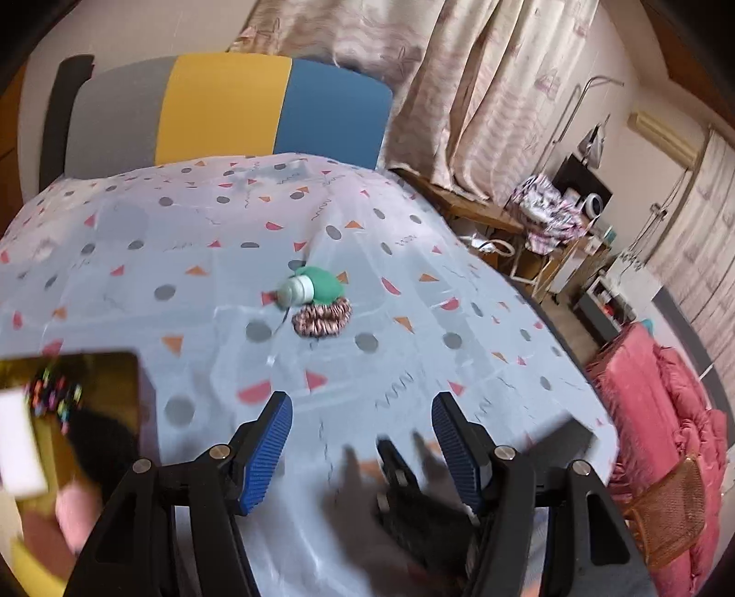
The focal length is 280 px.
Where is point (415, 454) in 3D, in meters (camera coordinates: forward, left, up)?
(0.268, -0.057, -0.140)

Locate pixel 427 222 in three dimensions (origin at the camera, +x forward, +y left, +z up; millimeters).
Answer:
(634, -159, 237)

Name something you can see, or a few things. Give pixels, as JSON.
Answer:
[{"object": "pink roll", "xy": [76, 512]}, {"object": "white sponge", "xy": [19, 443]}, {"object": "gold box", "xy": [117, 374]}]

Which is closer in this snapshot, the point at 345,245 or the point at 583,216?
the point at 345,245

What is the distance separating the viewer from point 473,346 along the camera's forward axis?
0.409 metres

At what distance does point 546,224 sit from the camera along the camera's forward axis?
51.18 inches

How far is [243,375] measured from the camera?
268 millimetres

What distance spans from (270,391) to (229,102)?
0.829 metres

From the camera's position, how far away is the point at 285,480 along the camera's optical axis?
0.207 metres

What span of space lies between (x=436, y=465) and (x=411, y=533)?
0.131 meters

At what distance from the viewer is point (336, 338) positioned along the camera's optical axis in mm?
345

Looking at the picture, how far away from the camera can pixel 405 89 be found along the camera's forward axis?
0.805m

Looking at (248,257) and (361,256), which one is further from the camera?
(361,256)

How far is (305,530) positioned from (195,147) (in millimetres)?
932

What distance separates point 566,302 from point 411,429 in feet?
8.921

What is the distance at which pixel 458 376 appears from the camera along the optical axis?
1.206 ft

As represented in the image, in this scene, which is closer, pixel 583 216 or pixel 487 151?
pixel 487 151

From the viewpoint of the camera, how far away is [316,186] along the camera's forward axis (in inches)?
22.44
